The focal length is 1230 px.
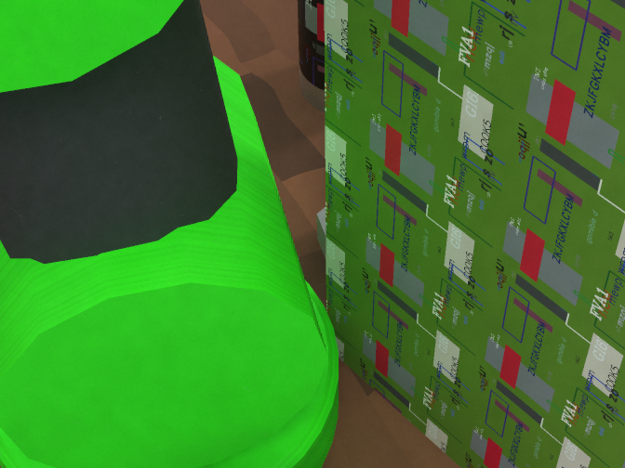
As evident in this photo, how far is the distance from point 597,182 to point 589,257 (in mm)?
29

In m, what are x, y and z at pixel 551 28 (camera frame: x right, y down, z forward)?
(0.059, -0.051, 0.305)

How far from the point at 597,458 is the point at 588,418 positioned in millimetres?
17

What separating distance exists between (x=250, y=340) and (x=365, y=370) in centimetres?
12.9

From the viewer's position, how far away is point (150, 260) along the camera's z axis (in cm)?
36.0

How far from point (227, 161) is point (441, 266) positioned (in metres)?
0.083

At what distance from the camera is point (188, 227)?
37.0 cm

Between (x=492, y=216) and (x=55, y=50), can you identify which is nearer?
(x=55, y=50)

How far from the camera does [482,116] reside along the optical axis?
0.348 metres

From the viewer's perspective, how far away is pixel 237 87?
17.49 inches

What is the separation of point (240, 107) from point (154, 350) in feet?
0.338

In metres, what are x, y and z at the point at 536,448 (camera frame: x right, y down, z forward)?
(0.078, 0.075, 0.427)

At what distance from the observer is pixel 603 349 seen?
363 millimetres

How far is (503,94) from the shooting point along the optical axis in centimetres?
33.5

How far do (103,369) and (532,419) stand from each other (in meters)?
0.146

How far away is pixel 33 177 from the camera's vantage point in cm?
33.7

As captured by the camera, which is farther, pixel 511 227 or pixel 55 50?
pixel 511 227

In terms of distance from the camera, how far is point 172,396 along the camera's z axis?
0.396 meters

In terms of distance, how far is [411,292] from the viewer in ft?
1.431

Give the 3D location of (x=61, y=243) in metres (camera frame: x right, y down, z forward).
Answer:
(-0.073, 0.003, 0.360)
